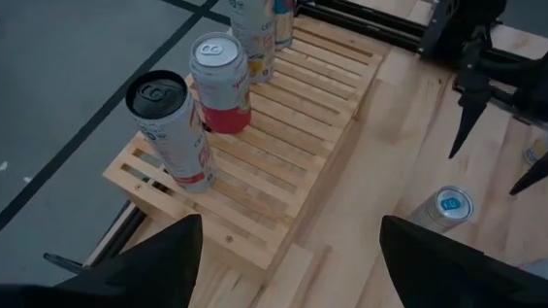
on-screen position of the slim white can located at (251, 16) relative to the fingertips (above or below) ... above
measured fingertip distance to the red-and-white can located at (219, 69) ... 10.7 inches
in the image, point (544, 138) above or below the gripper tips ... above
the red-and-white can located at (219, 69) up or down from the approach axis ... up
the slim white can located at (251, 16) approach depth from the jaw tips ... 12.6 inches
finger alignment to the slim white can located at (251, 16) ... left 1.2 inches, up 4.3 inches
